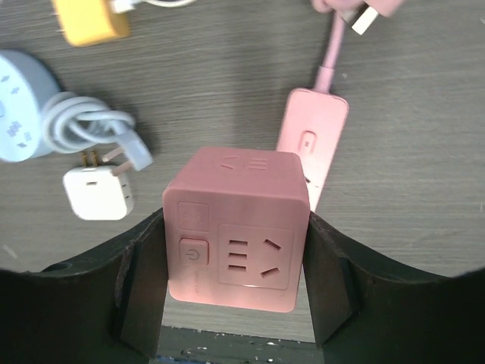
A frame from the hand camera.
**If I drew a straight line from the round blue socket @ x=27, y=83 to the white charger @ x=100, y=196, how long would it be?
[1] 49.3cm
[2] 24.0cm
[3] 101.1cm
[4] 11.7cm**
[4]

**How far away from the viewer does the white charger sit?
[1] 75.6cm
[2] 30.0cm
[3] 47.7cm**
[2]

**I'd like to know the width of the white charger.
[1] 3.4cm
[2] 6.8cm**
[2]

